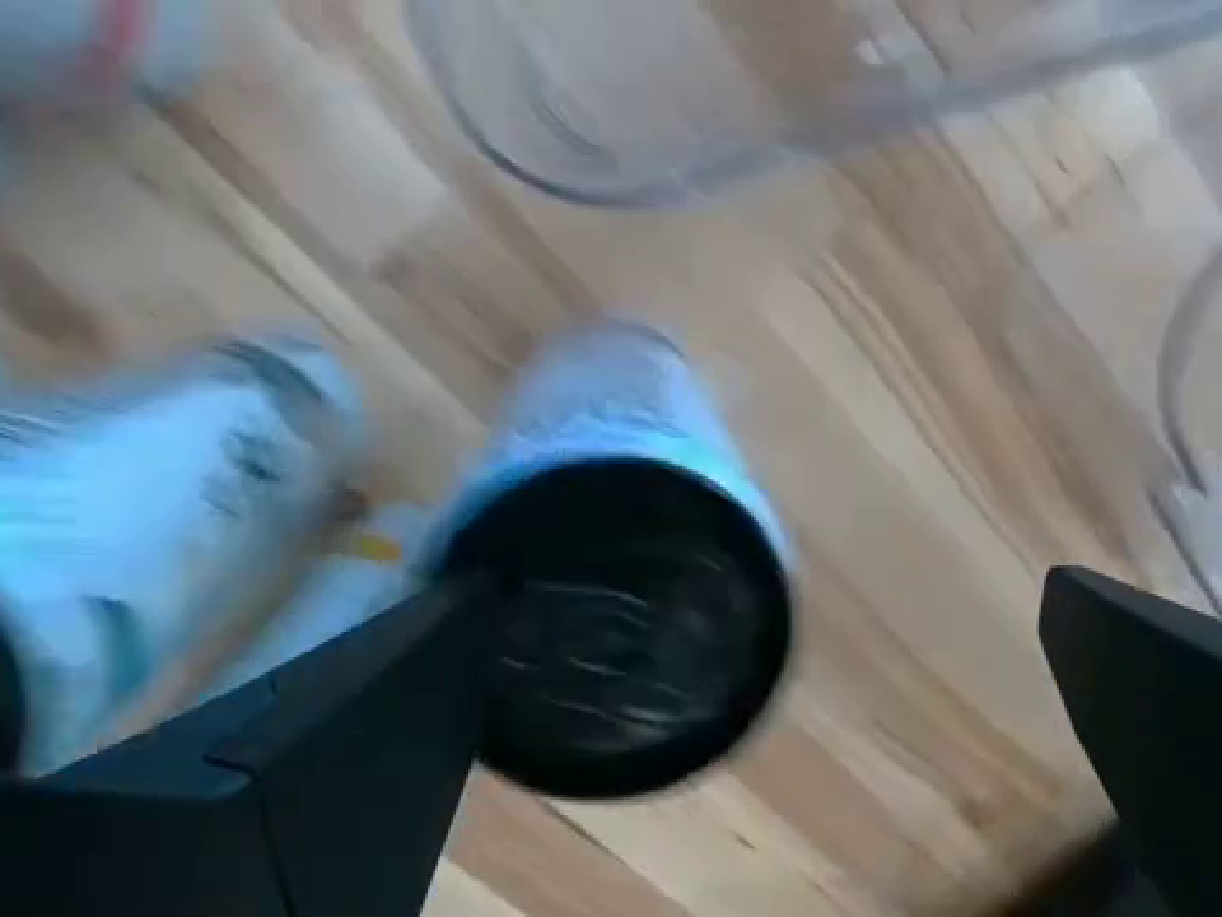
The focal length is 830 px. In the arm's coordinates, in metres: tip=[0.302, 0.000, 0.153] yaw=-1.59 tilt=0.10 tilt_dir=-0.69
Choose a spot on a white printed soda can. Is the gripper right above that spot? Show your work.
White printed soda can: at (612, 513)
Spot straight below the gripper: (777, 586)
Error right in the picture ≈ -0.022 m
Error up in the picture ≈ 0.012 m
Picture right, in the arm's axes = (cos(yaw), sin(yaw)) = (cos(-1.59), sin(-1.59)) = (-0.019, -1.000)
Picture up, in the arm's axes = (-sin(yaw), cos(yaw)) = (1.000, -0.019)
Move = error right × picture right + error up × picture up = -0.022 × (-0.019, -1.000) + 0.012 × (1.000, -0.019) = (0.012, 0.022) m
Target = tip + move = (0.302, 0.000) + (0.012, 0.022) = (0.314, 0.022) m
Length of the move = √(0.012² + 0.022²) = 0.025 m
Lined up (within 0.02 m)? 0.025 ≥ 0.02, so no
